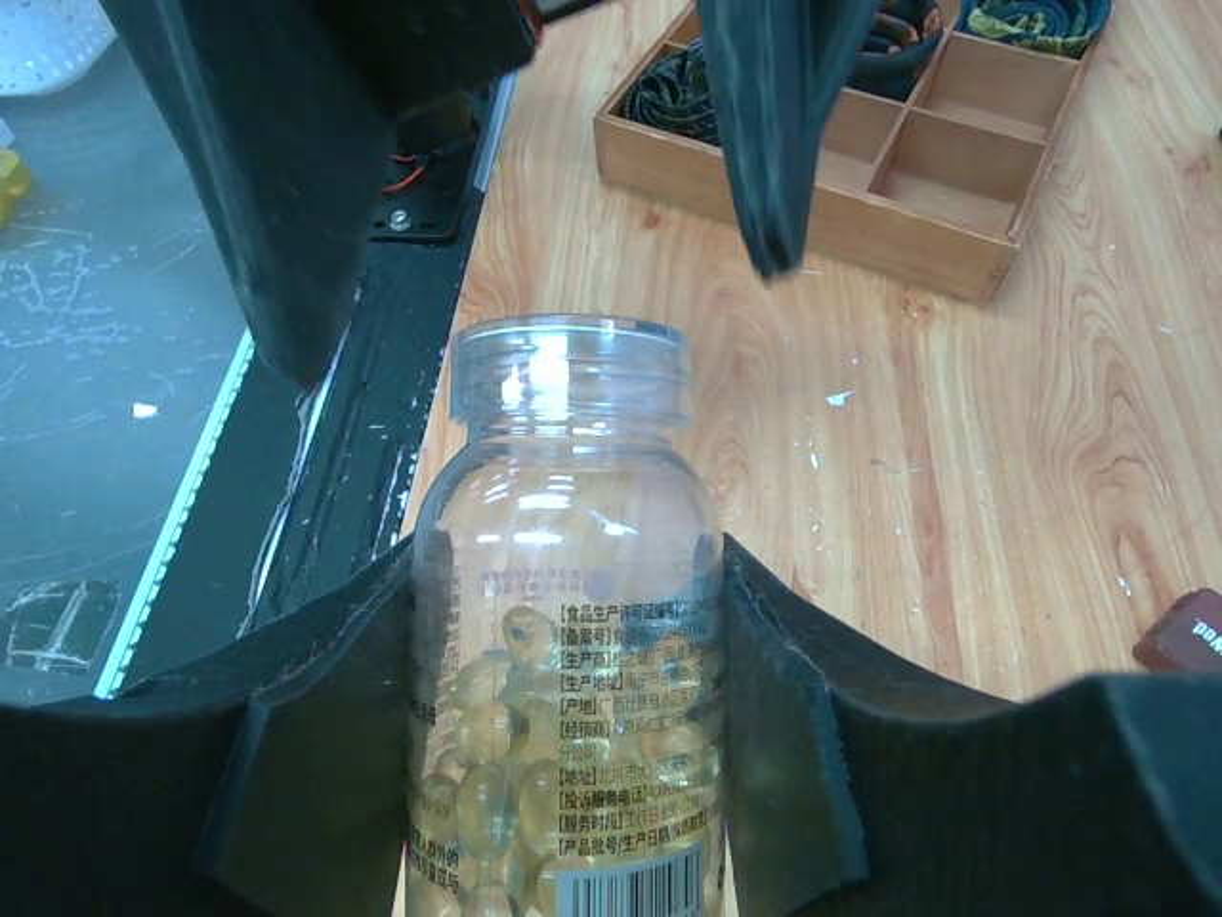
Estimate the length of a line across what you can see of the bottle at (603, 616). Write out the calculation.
Actual span: about 4.5 cm
Edge pixels: (413, 616), (718, 616)
Span in pixels = 718 - 413 = 305 px
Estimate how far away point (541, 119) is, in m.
0.540
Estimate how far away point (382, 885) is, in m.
0.105
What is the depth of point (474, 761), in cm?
9.7
